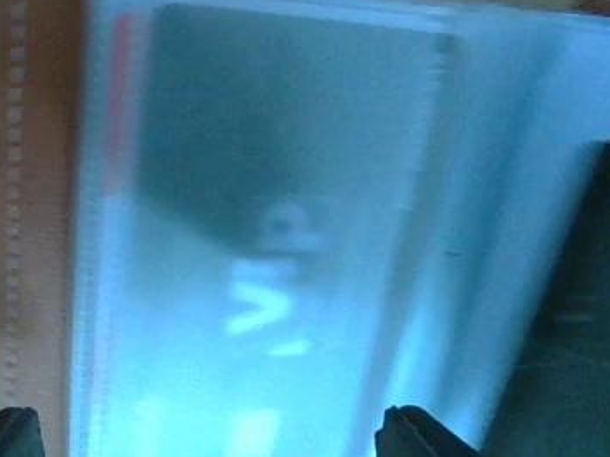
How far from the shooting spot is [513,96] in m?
0.126

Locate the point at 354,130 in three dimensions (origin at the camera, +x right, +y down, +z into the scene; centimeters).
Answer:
(0.8, -1.6, 11.3)

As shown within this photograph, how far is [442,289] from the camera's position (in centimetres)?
13.6

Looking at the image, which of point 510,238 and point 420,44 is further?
point 510,238

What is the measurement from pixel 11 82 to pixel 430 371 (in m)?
0.096

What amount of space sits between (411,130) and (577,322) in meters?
0.049

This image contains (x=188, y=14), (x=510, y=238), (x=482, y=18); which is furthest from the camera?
(x=510, y=238)

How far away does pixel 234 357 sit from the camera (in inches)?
4.69

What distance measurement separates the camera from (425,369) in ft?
0.460

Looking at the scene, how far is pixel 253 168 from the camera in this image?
0.108 m

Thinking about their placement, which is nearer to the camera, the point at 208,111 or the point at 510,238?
the point at 208,111

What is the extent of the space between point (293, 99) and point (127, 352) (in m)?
0.049

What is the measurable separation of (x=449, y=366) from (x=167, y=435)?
0.059 metres

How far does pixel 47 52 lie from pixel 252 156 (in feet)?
0.116

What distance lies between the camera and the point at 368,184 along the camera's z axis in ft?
0.388

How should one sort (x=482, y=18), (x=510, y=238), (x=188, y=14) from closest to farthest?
(x=188, y=14)
(x=482, y=18)
(x=510, y=238)

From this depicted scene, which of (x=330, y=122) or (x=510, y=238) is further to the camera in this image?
(x=510, y=238)

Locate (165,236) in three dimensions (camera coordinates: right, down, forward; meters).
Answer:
(-0.022, 0.001, 0.106)

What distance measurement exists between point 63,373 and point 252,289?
0.121 feet

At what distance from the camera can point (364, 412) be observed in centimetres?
13.6

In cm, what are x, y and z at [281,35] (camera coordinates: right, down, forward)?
(-0.4, -2.9, 10.3)

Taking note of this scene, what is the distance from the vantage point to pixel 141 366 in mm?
112

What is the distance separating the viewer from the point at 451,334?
14.1cm
